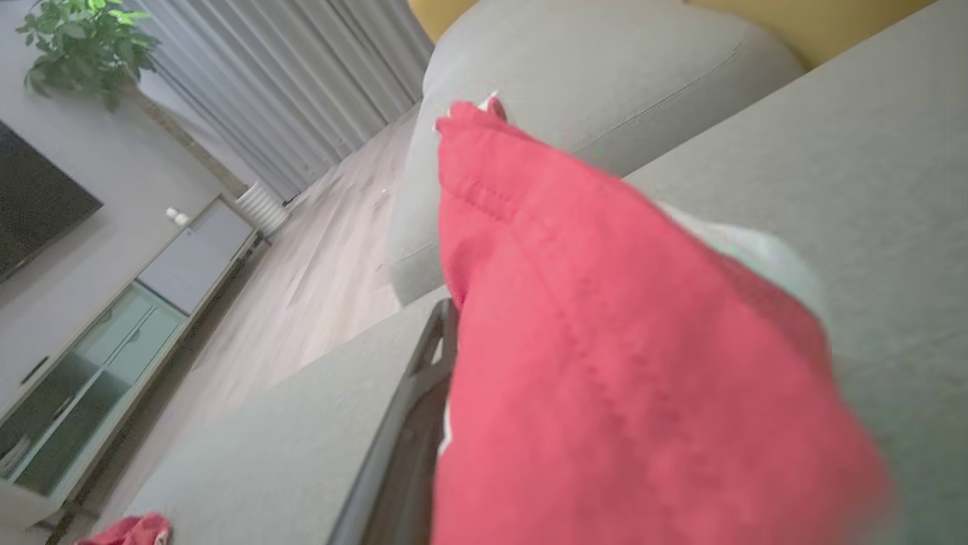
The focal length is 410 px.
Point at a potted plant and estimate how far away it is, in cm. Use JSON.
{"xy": [86, 34], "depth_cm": 241.9}
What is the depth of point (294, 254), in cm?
240.3
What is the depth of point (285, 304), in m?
1.88
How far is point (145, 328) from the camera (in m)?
1.99
